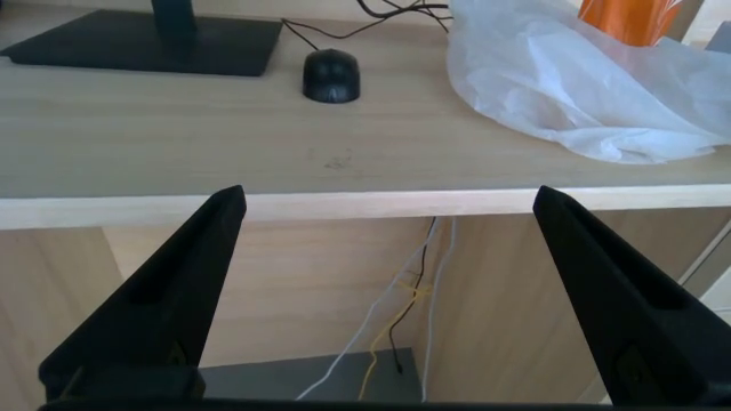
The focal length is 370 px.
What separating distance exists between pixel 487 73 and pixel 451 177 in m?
0.110

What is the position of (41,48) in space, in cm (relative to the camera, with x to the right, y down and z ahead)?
(-29.1, -14.8, 33.4)

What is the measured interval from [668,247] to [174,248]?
434mm

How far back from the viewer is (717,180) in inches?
9.90

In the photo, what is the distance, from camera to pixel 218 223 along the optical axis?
105 mm

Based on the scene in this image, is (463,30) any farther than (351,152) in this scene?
Yes

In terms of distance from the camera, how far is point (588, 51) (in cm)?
24.7

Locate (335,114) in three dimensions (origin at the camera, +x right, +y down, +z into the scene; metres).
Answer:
(-0.022, -0.076, 0.293)

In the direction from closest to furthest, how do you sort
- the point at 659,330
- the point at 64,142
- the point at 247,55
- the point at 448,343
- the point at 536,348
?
the point at 659,330 < the point at 64,142 < the point at 247,55 < the point at 536,348 < the point at 448,343

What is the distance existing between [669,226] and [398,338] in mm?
822

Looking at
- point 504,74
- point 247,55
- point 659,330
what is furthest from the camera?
point 247,55

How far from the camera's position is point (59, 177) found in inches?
8.06

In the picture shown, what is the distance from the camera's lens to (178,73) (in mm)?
327

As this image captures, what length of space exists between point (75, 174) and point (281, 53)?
25.4cm

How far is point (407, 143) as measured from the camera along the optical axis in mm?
264

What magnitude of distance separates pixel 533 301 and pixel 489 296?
120 mm

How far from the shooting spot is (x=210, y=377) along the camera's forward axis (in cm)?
101.2

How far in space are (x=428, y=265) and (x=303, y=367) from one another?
0.469 m

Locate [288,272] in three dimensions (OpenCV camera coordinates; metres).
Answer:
(-0.173, 0.142, 0.860)

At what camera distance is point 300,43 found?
1.408 ft

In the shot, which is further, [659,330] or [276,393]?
[276,393]

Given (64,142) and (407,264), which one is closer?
(64,142)

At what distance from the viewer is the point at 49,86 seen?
0.288 m
